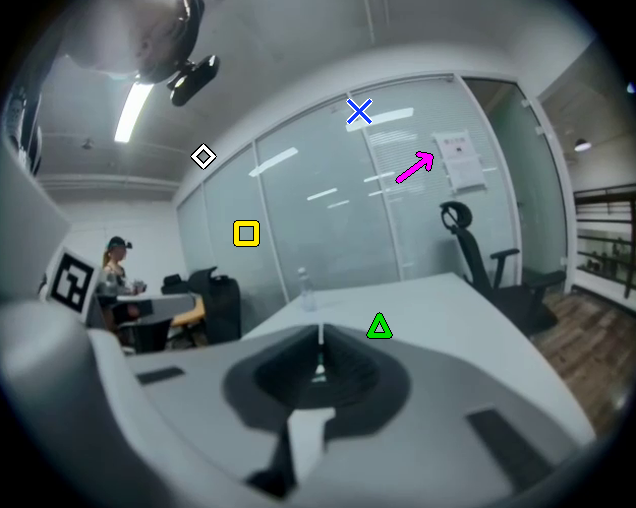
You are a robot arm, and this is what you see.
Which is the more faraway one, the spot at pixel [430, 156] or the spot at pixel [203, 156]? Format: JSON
{"value": "spot at pixel [203, 156]"}
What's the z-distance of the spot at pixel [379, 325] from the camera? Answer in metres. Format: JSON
{"value_m": 0.508}
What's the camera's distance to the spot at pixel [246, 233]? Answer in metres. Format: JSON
{"value_m": 1.629}
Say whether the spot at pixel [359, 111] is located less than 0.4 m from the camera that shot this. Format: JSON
{"value": false}
